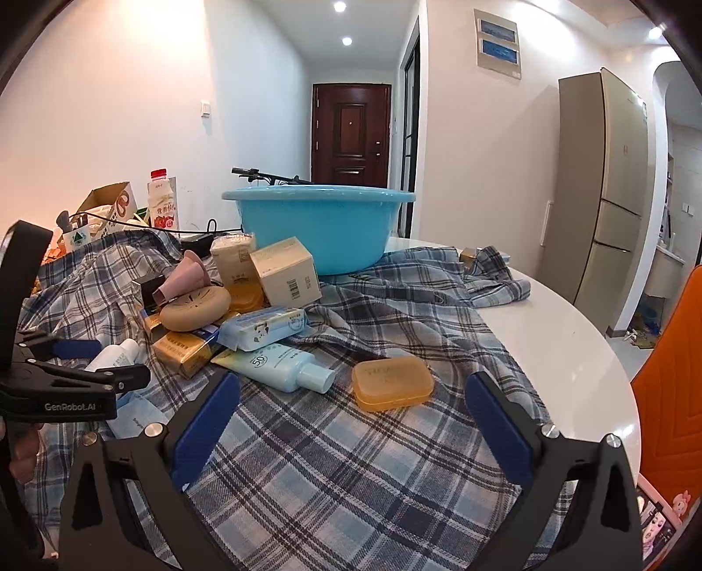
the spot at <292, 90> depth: 239.4 cm
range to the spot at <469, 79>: 110.1 cm
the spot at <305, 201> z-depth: 28.6 cm
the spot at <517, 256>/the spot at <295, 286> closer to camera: The spot at <295, 286>
